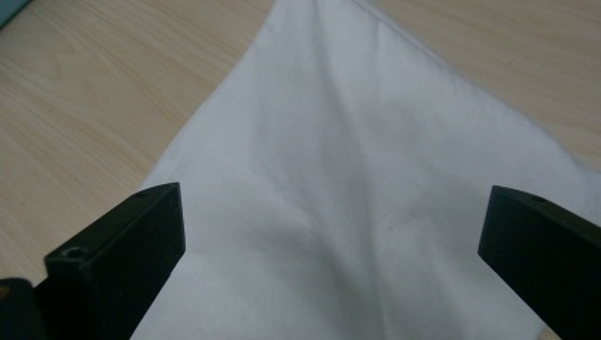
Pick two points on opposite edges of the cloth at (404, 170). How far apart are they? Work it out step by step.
Physical span ≈ 20.4 cm
Edges: (153, 170), (591, 170)
Span in pixels = 591 - 153 = 438 px
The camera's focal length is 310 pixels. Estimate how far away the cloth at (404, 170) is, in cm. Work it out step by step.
Distance = focal length × physical span / span in pixels = 310 × 20.4 / 438 = 14.4 cm
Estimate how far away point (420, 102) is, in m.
0.142
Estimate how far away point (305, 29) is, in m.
0.155
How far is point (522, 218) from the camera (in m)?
0.077
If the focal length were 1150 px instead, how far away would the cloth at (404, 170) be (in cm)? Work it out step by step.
Distance = focal length × physical span / span in pixels = 1150 × 20.4 / 438 = 53.6 cm
